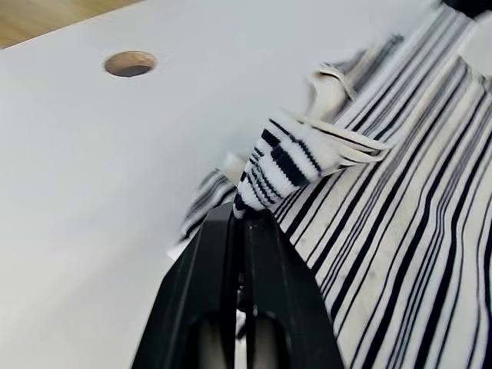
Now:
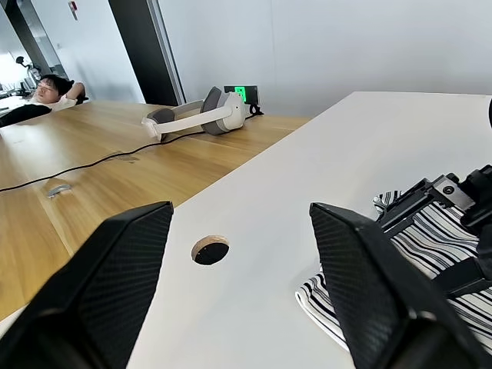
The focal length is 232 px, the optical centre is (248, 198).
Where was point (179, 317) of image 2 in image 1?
[84, 124]
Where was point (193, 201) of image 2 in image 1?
[110, 16]
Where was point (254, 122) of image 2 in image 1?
out of view
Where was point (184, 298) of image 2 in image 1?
[91, 107]
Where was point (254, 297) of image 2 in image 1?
[187, 112]
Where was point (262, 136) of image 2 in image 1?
out of view
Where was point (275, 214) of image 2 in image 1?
[222, 41]
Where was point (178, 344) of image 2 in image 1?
[82, 147]
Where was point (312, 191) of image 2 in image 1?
[271, 26]
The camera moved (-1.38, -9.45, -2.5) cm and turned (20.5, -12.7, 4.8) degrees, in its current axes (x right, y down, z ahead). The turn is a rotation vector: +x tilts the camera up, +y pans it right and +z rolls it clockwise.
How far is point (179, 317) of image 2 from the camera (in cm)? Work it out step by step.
In image 1: (84, 124)
Lens distortion: small
With the camera's turn undone = (84, 124) rotated by (-20.5, 12.7, -4.8) degrees = (154, 223)
Parallax in y = 223 - 317 = -94 px
Pixels from centre = 223 - 198 = 25 px
Depth = (focal length * move down - pixels from centre * move ahead) / parallax = (232 * (-9.45) - 25 * (-2.5)) / (-94) = (-2192.4 - (-62.5)) / (-94) = -2129.9 / (-94) = 22.7 cm
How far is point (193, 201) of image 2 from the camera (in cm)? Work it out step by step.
In image 1: (110, 16)
Lens distortion: small
With the camera's turn undone = (110, 16) rotated by (-20.5, 12.7, -4.8) degrees = (180, 141)
Parallax in y = 141 - 201 = -60 px
Pixels from centre = 141 - 198 = -57 px
Depth = (focal length * move down - pixels from centre * move ahead) / parallax = (232 * (-9.45) - (-57) * (-2.5)) / (-60) = (-2192.4 - 142.5) / (-60) = -2334.9 / (-60) = 38.9 cm
